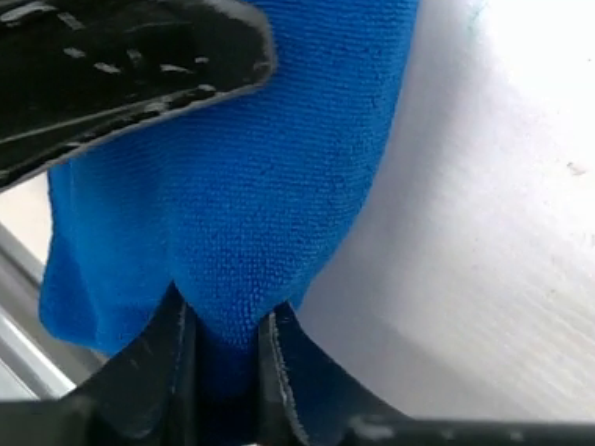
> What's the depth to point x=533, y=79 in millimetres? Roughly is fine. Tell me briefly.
I'd say 145 mm.
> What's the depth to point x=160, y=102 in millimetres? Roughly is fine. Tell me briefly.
I'd say 100 mm.
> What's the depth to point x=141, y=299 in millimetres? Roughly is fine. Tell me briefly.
I'd say 138 mm.
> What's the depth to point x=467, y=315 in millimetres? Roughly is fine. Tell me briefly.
I'd say 159 mm.
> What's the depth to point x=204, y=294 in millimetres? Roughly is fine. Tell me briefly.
I'd say 115 mm.
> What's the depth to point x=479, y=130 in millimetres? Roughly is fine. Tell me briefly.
I'd say 150 mm.
